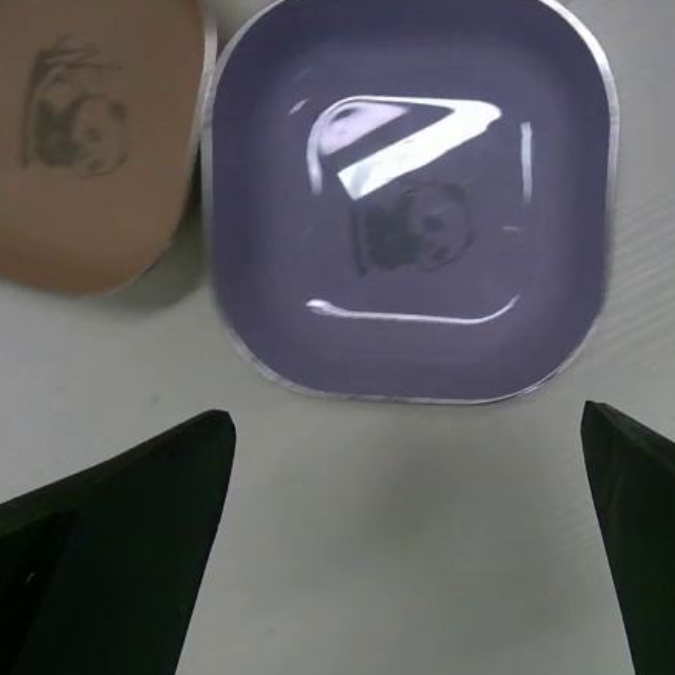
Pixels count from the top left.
(1) From the jaws, how far left or right is the tan-pink plate located at [71, 71]?
A) left 6 inches
B) right 6 inches
Solution: A
(2) Looking at this frame, how far are the fingertips from the lavender plate located at [410, 148]?
A) 11 inches
B) 21 inches
C) 5 inches
Solution: C
